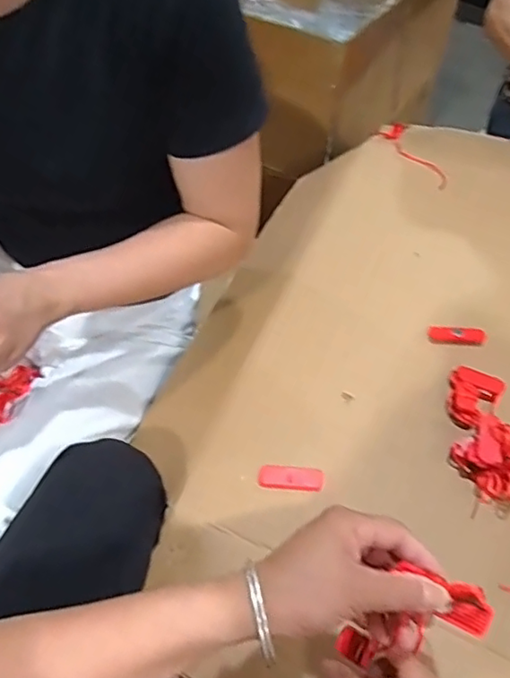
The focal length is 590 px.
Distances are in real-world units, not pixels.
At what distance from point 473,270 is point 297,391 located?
0.916ft

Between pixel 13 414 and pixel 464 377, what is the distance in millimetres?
464

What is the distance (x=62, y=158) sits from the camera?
1.650 ft

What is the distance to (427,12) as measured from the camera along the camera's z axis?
3.679ft

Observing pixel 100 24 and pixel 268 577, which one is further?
pixel 100 24

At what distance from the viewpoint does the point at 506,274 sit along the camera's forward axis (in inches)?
27.93

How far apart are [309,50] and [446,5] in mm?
515

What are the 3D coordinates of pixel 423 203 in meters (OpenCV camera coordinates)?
(0.225, -0.181, 0.781)

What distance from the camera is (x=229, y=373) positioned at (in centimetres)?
65.6

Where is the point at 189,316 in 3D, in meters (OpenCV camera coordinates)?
(-0.089, -0.031, 0.800)

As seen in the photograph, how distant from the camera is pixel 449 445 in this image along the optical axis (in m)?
0.579

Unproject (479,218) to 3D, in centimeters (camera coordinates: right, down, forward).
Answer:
(29.4, -15.8, 76.5)

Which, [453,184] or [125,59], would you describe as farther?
[453,184]

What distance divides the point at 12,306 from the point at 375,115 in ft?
2.916

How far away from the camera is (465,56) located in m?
1.770

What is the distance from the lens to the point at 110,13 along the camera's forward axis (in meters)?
0.430

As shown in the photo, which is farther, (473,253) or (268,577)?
(473,253)

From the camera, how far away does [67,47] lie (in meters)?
0.452

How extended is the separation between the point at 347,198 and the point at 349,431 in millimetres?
349

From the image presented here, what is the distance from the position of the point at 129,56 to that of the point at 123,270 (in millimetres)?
175

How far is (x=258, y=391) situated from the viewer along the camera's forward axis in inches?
24.70

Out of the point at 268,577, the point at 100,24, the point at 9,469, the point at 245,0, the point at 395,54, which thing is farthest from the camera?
the point at 245,0

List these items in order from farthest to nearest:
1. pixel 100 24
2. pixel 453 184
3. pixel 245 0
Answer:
pixel 245 0 → pixel 453 184 → pixel 100 24
